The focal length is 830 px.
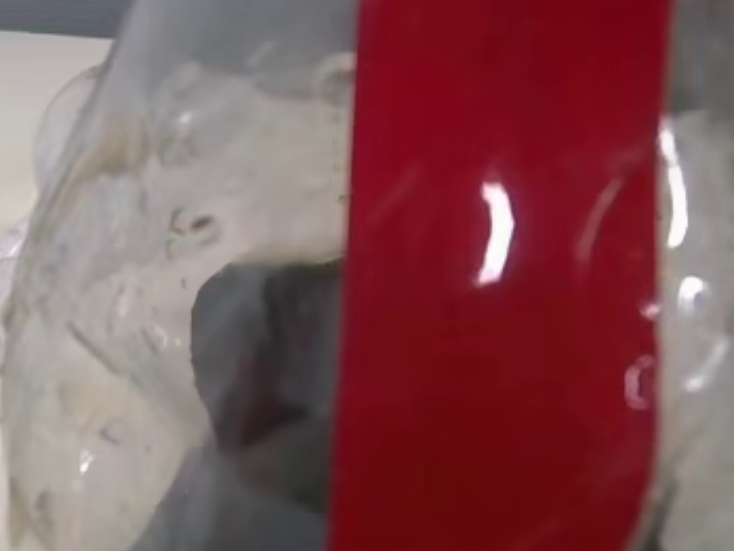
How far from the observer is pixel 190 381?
12.4cm

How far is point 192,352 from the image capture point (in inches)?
5.07

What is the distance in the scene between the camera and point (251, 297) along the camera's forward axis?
0.420ft

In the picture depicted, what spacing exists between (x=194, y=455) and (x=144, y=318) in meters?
0.04

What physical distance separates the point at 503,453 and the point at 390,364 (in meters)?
0.02

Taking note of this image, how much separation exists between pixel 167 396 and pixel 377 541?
49 millimetres

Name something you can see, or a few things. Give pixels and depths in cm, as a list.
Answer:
- bottle (467, 388): 11.6 cm

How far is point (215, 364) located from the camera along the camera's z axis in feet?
0.40

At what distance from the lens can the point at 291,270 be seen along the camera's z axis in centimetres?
13.3

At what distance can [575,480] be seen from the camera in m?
0.11

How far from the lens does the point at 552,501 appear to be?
10.3cm

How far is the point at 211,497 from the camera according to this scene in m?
0.10

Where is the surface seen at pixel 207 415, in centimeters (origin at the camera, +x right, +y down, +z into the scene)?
(-2.3, 2.0, 11.7)

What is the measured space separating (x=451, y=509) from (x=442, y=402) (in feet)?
0.06

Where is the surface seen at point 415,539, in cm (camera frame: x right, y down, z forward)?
(0.5, 3.0, 9.3)
